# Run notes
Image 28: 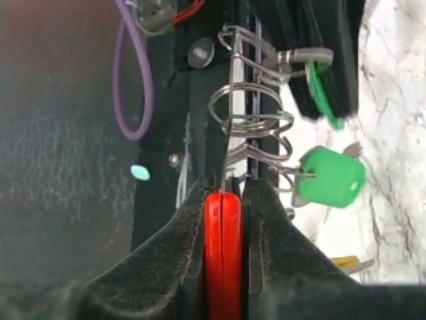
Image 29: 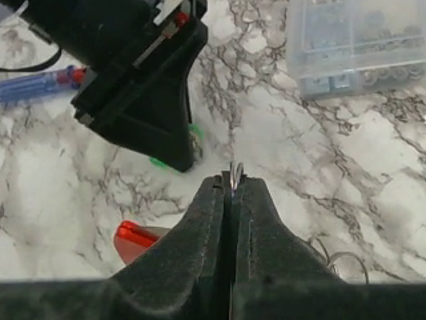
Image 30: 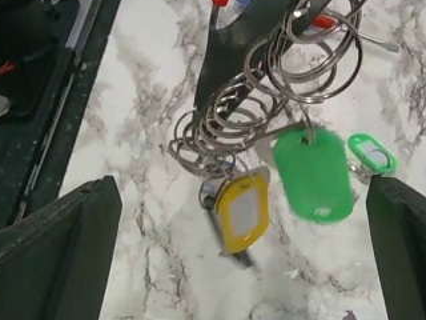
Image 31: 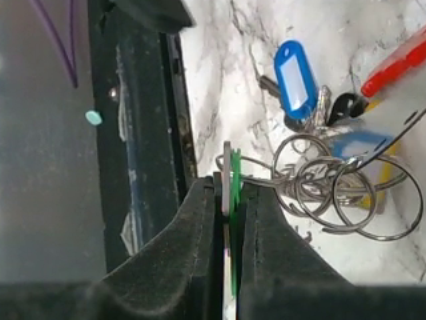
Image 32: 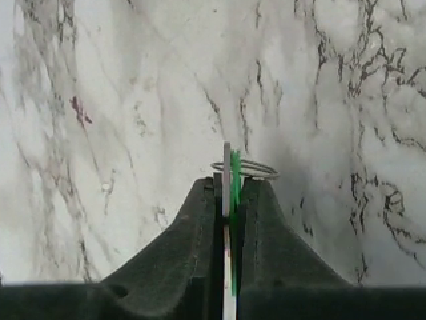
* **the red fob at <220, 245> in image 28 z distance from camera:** 4 inches.
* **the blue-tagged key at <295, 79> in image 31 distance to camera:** 11 inches.
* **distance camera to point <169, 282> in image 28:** 3 inches.
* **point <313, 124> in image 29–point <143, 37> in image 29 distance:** 6 inches.
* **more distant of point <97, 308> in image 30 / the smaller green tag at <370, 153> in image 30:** The smaller green tag at <370, 153> in image 30.
